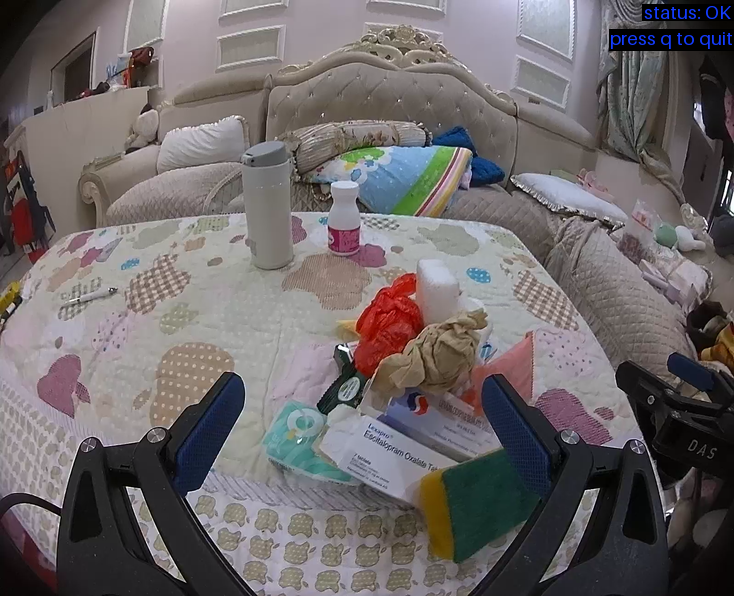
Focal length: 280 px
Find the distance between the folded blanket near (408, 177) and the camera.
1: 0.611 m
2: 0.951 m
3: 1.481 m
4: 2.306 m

2

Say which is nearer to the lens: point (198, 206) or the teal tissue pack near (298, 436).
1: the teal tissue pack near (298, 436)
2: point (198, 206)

1

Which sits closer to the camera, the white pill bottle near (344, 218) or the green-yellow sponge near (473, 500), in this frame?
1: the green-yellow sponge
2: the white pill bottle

1

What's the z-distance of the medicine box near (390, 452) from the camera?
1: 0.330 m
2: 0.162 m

2

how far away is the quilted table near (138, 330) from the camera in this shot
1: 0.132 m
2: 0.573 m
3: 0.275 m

3

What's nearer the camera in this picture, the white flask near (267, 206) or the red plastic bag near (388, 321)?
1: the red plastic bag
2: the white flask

1

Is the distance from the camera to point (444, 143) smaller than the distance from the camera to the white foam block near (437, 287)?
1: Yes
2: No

2

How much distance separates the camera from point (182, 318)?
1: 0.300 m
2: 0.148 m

1

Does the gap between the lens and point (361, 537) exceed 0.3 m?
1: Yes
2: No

2

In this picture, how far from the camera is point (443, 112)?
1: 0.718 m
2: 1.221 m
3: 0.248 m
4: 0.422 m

2

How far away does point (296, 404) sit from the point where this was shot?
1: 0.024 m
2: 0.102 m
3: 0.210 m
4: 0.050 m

3

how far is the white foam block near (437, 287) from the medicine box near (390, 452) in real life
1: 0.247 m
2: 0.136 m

2

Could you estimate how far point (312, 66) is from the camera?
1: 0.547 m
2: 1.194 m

2

